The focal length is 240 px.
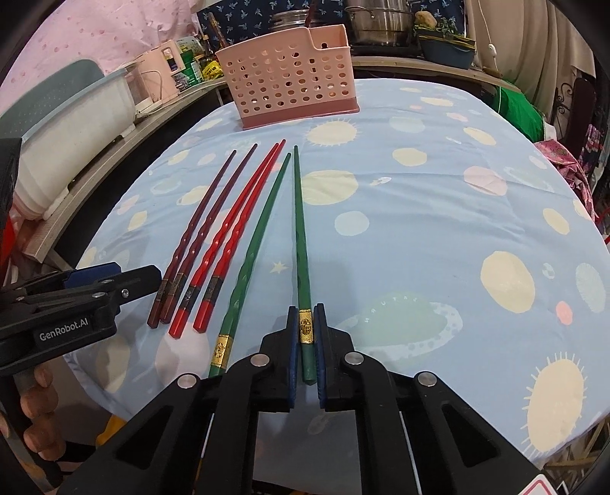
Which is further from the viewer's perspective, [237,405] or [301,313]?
[301,313]

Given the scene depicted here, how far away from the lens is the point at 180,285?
15.9cm

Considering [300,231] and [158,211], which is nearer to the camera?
[300,231]

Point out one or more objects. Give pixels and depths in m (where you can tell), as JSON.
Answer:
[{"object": "pink perforated utensil basket", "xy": [289, 82], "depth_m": 0.268}, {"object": "white tub", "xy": [68, 125]}]

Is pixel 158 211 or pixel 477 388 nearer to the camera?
pixel 477 388

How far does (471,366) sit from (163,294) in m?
0.209

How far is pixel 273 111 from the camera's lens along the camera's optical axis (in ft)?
0.998

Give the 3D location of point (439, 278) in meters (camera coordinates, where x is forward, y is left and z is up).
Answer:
(0.126, -0.080, -0.014)

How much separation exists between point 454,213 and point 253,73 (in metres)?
0.310

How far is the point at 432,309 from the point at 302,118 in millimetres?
306

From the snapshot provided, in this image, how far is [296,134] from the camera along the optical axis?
276 mm

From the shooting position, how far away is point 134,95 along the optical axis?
524mm

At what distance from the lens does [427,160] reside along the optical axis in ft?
0.644

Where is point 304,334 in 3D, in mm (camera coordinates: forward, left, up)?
(112, 1, -38)

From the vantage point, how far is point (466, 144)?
205mm

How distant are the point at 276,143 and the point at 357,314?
23.2cm

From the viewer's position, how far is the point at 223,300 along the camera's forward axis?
0.483 ft

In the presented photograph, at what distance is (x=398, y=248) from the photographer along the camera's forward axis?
0.145 meters
